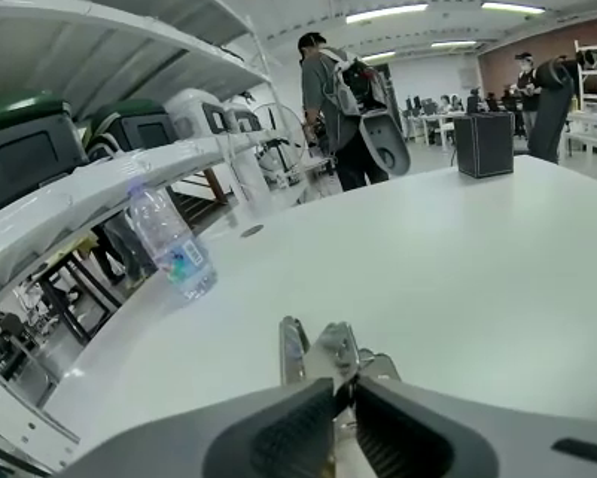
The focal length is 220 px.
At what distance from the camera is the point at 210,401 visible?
0.160m

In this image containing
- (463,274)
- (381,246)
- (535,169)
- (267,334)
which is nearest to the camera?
(463,274)

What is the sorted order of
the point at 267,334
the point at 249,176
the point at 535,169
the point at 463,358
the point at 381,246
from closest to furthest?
the point at 463,358 → the point at 267,334 → the point at 381,246 → the point at 535,169 → the point at 249,176

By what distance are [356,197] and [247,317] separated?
34.4cm

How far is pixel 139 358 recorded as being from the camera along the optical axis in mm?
260

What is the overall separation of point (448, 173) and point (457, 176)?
0.118ft

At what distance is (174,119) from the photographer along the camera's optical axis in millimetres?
818

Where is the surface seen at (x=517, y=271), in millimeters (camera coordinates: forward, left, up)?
(141, -192, -23)

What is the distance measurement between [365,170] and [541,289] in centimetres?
150.8

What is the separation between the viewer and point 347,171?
152.3 cm

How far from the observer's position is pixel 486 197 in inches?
10.87

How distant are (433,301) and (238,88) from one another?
70.11 inches

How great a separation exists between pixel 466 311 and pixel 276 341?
0.166 m

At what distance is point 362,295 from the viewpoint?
202 millimetres

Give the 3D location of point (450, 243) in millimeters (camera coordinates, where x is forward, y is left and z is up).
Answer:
(215, -167, -1)

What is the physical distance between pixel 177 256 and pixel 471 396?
36.2 centimetres

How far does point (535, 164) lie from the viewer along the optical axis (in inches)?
12.69

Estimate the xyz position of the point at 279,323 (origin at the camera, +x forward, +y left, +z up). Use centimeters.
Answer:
(21.3, 2.1, -8.3)

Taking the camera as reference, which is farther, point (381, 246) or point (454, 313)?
point (381, 246)

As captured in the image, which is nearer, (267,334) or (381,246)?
(267,334)

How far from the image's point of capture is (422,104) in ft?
14.044

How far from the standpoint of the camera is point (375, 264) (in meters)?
0.238

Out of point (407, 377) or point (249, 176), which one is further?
point (249, 176)
